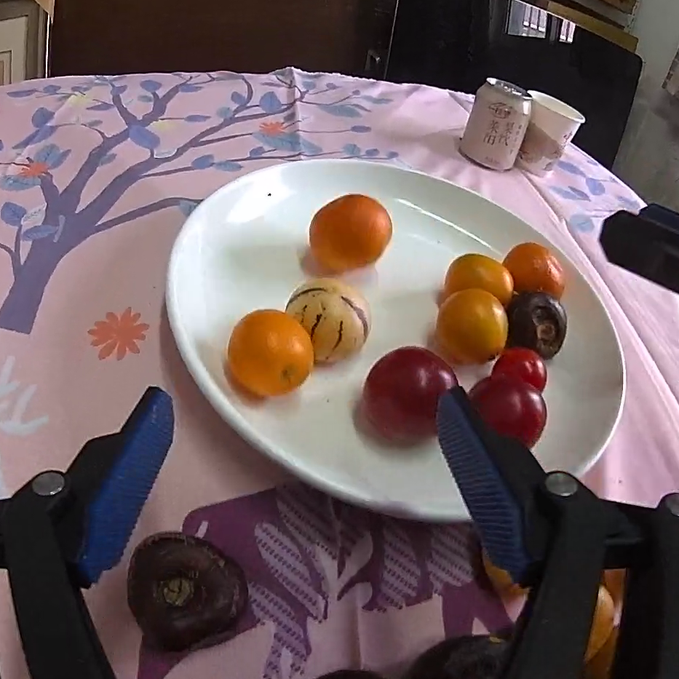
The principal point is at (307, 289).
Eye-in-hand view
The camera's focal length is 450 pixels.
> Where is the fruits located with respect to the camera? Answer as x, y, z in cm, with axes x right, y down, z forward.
(2.5, -2.7, 24.2)
